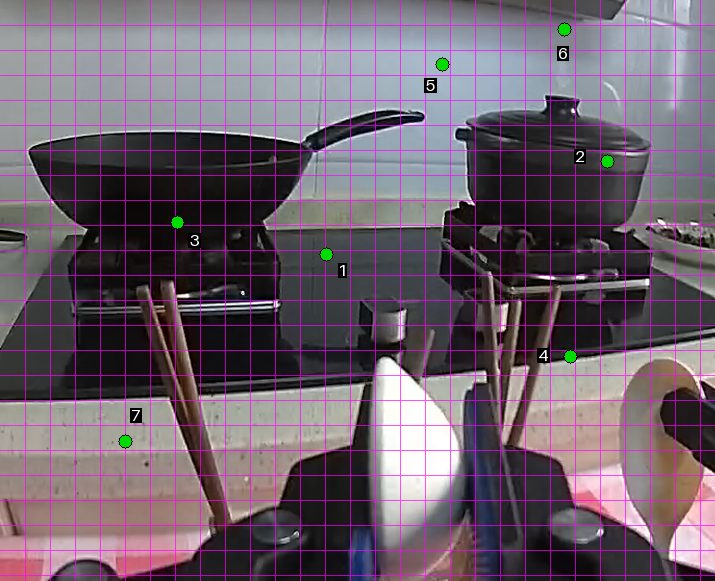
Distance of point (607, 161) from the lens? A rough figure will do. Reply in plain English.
It's 66 centimeters away.
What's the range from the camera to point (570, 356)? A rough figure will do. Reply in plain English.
Looks like 56 centimeters.
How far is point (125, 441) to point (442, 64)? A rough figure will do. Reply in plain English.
About 79 centimeters.
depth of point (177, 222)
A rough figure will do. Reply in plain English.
It's roughly 58 centimeters from the lens.
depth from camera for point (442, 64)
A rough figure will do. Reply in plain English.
Maybe 97 centimeters.
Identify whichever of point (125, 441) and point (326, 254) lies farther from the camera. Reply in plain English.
Point (326, 254) is more distant.
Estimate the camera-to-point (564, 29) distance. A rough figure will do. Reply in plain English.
Its depth is about 101 centimeters.
